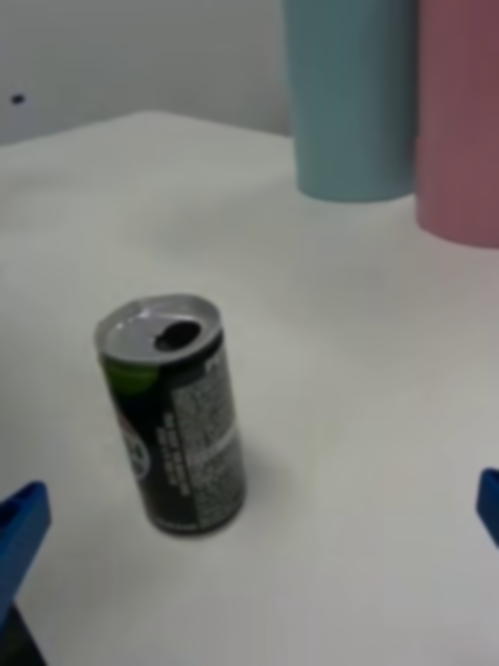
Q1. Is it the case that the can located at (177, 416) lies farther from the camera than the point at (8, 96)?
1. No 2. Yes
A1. 1

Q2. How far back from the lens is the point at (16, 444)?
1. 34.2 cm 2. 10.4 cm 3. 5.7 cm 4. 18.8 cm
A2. 1

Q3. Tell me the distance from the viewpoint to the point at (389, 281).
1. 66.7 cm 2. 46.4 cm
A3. 2

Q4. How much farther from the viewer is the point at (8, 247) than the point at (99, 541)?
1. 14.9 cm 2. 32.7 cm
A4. 2

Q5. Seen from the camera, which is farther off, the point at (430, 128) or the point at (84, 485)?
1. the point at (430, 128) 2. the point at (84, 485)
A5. 1

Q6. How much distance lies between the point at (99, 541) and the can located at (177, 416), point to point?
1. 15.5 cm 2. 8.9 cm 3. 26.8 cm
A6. 2

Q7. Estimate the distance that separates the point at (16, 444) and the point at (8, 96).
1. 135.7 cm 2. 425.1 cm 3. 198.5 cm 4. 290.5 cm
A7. 1

